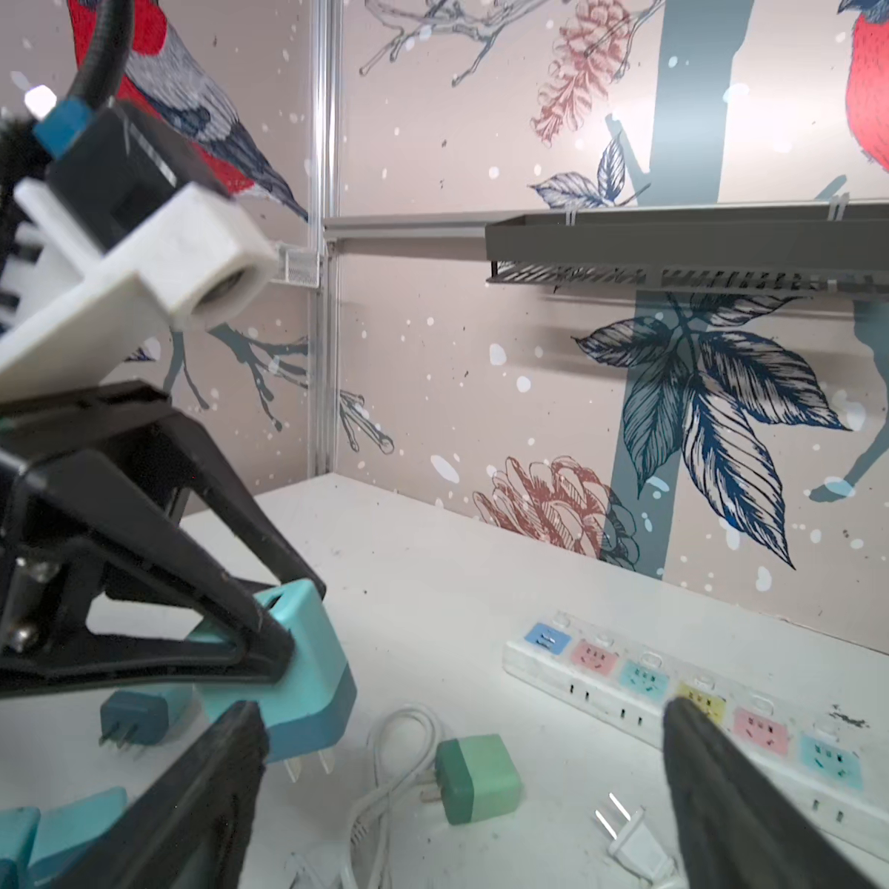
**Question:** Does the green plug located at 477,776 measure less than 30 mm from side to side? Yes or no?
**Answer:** No.

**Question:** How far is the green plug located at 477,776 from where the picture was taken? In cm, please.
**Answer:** 31.5 cm.

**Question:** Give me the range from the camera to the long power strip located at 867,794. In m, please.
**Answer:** 0.321 m.

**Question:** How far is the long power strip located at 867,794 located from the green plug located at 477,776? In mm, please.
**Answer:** 252 mm.

